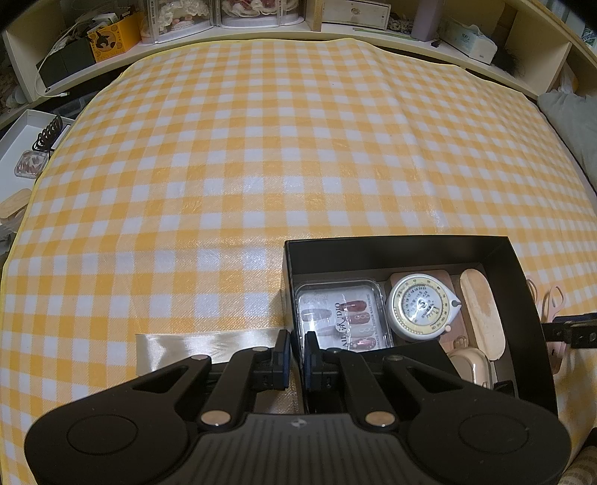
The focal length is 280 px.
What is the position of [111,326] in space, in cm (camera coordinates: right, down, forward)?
(-15.3, 4.4, 18.8)

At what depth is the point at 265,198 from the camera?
25.2cm

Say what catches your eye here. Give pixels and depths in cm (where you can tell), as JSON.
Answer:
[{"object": "small beige case", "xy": [470, 367], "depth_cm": 16.4}, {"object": "round tape measure", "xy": [421, 304], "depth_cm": 19.0}, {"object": "white tray", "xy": [22, 149]}, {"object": "wooden brush", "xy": [483, 313], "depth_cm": 20.1}, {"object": "clear nail-tip case", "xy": [343, 317]}, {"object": "grey cushion", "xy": [571, 123]}]

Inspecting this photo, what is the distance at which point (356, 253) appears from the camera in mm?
191

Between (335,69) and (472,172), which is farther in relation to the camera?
(335,69)

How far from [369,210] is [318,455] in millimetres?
245

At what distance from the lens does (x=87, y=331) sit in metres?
0.181

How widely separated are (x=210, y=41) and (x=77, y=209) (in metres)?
0.415

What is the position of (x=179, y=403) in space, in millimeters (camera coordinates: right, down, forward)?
(-33, 36, 65)

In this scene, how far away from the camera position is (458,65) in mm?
432

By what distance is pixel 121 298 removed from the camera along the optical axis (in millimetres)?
198

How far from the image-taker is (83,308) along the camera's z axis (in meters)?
0.188

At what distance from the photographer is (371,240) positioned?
0.180 metres

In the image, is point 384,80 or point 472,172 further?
point 384,80

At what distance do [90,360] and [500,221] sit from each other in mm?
458

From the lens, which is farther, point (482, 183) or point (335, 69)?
point (335, 69)

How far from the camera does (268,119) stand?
0.293 metres

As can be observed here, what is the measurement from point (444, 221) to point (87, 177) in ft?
1.323
